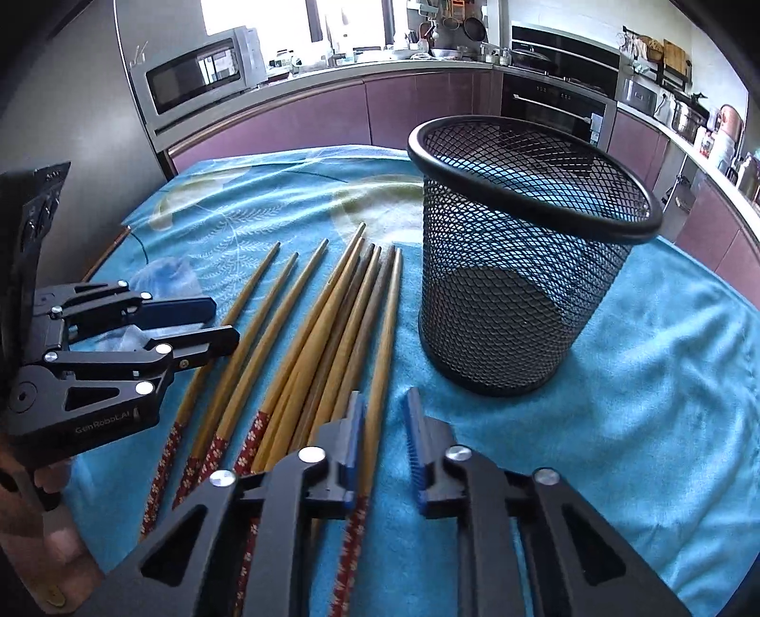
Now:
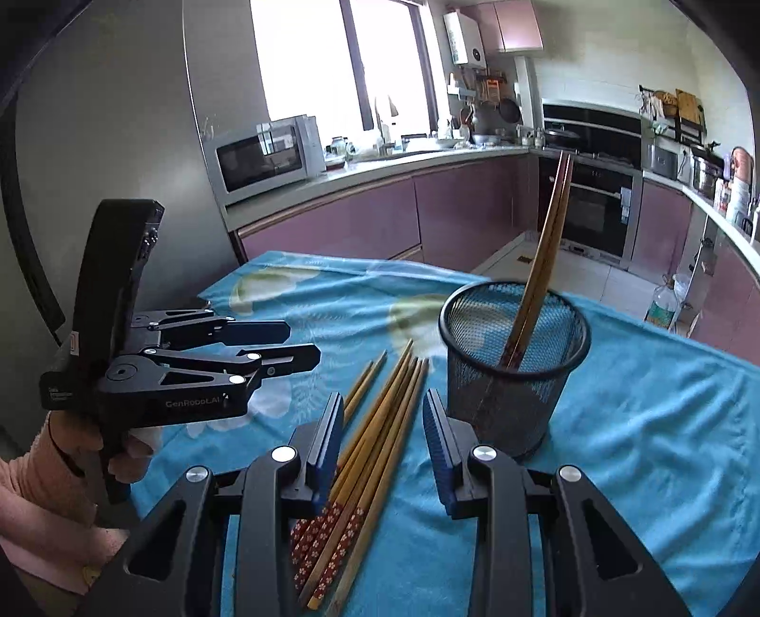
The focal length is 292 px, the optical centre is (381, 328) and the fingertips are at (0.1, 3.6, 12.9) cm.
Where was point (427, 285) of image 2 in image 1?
[380, 165]
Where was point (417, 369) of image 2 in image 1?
[375, 259]
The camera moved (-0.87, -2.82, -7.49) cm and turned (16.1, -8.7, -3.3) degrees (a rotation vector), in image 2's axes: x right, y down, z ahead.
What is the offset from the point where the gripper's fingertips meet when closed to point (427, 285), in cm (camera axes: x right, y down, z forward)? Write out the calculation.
Match in image 1: (380, 165)
Lens distortion: too large to triangulate
Depth by eye ~ 36.3 cm
Right of the camera = (x - centre x) * depth / focal length = (427 - 381) * 36.3 / 292 = 5.7 cm
Down from the camera = (y - centre y) * depth / focal length = (285 - 328) * 36.3 / 292 = -5.3 cm
From the fingertips = (right, down, depth) - fingertips = (5.7, -5.3, 36.3) - (0.1, 3.6, 12.9) = (5.6, -8.9, 23.4) cm
If I closed now, would that point be between the fingertips? no
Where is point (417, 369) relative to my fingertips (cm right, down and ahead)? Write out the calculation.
Match in image 1: (375, 259)
Lens distortion: small
Without the rotation = (375, 259) rotated by (-16.1, 8.7, 3.3) degrees = (421, 343)
Parallax in y = 343 - 369 = -26 px
Pixels from centre = 343 - 328 = 15 px
Depth = (focal length * move down - pixels from centre * move ahead) / parallax = (292 * (-2.82) - 15 * (-7.49)) / (-26) = (-823.44 - (-112.35)) / (-26) = -711.09 / (-26) = 27.3 cm
Right of the camera = (x - centre x) * depth / focal length = (417 - 381) * 27.3 / 292 = 3.4 cm
Down from the camera = (y - centre y) * depth / focal length = (369 - 328) * 27.3 / 292 = 3.8 cm
From the fingertips = (right, down, depth) - fingertips = (3.4, 3.8, 27.3) - (0.1, 3.6, 12.9) = (3.3, 0.2, 14.4) cm
If I closed now, would that point be between the fingertips? no
